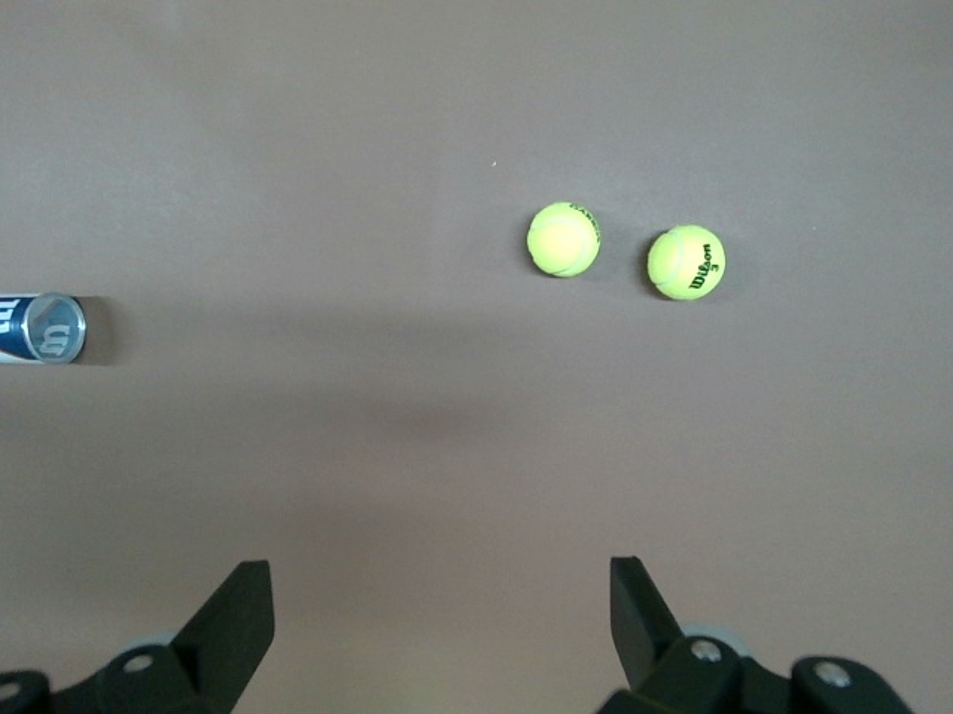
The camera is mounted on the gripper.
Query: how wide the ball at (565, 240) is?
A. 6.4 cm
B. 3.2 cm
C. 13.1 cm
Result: A.
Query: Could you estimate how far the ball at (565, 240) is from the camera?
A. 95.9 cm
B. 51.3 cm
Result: B.
